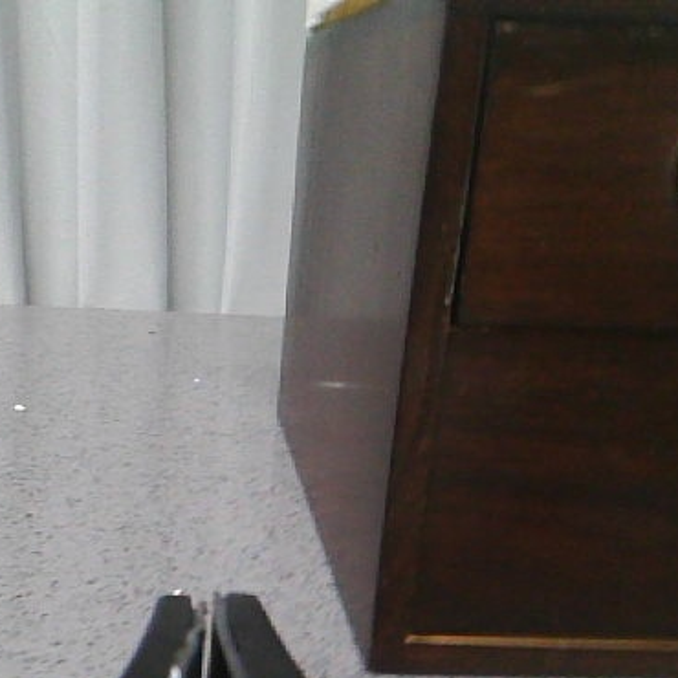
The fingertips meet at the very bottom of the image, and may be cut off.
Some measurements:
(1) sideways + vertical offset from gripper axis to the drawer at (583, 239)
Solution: You'd move 108 mm to the right and 25 mm up.
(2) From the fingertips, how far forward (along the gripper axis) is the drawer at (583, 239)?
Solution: 157 mm from the fingertips.
